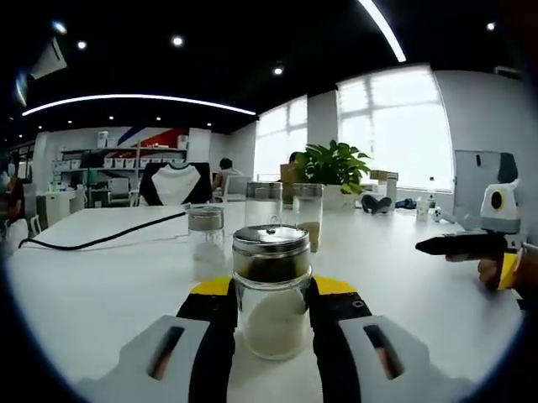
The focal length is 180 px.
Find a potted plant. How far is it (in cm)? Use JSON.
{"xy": [336, 167], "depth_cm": 81.0}
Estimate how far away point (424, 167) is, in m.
1.556
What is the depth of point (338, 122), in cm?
244.5
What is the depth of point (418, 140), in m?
1.572
